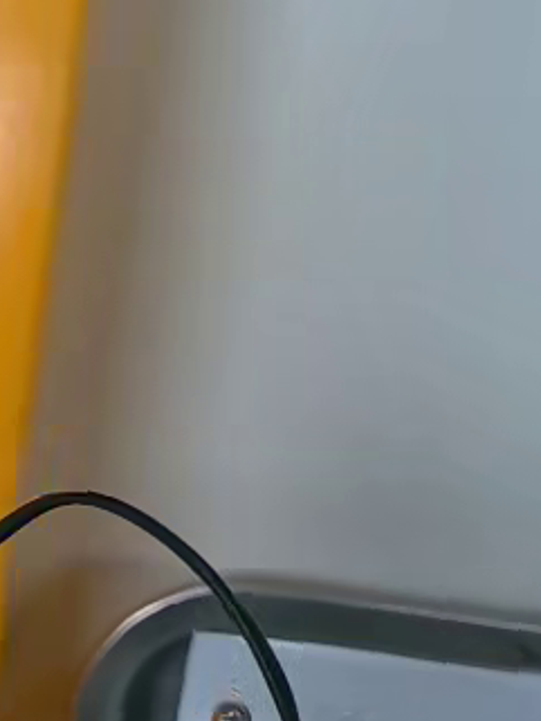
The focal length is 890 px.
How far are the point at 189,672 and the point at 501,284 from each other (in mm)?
141

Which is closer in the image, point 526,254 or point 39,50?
point 39,50

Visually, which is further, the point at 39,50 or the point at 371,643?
the point at 371,643

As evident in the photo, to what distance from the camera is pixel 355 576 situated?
0.829ft

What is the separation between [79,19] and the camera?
0.17 metres

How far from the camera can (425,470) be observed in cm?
25.4

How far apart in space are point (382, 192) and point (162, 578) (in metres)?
0.12

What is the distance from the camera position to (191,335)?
0.24 m

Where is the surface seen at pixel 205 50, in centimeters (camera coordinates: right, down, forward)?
(-1.7, -8.2, 23.8)

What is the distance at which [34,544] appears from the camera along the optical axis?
0.788 feet

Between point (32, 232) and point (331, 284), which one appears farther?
point (331, 284)

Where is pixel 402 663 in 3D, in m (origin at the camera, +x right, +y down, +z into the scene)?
(0.039, 0.089, 0.255)

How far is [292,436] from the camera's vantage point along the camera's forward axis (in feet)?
0.81

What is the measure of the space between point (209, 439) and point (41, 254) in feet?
0.30

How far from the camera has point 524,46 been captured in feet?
0.82

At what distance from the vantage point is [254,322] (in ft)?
0.80

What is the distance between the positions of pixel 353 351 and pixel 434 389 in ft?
0.09

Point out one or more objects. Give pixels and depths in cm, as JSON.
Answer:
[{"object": "metal tray", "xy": [400, 623], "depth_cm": 25.4}]
